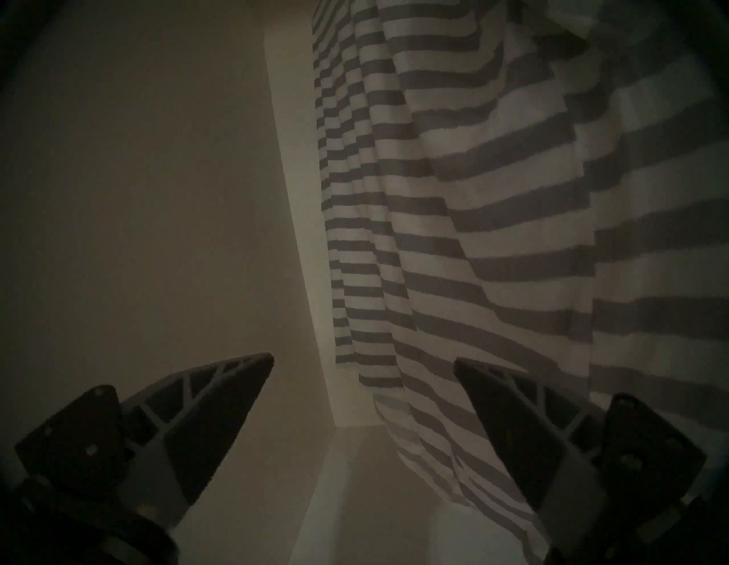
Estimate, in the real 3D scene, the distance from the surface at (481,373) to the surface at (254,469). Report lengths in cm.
31.3 cm.
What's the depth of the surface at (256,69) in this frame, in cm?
43.7 cm.
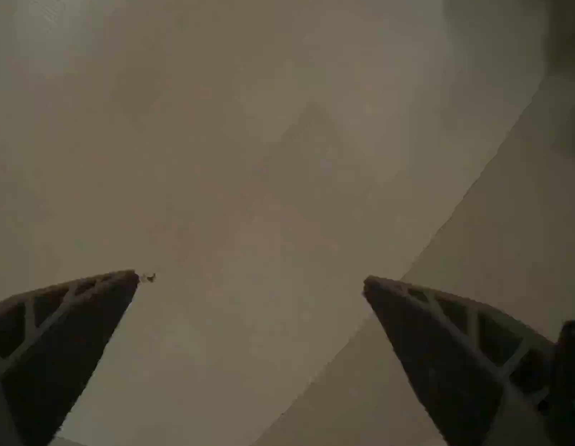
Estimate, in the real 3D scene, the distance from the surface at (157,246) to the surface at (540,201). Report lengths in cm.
43.6 cm.
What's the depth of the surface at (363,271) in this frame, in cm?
45.6 cm.
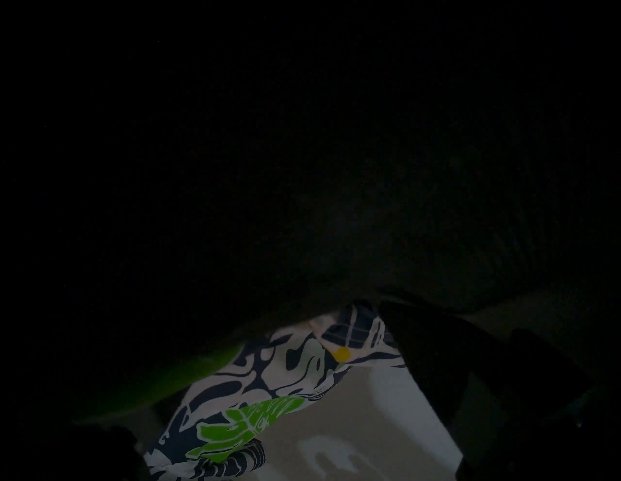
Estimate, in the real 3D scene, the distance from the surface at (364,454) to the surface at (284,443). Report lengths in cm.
25.8 cm.
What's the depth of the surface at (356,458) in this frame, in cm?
48.9 cm.
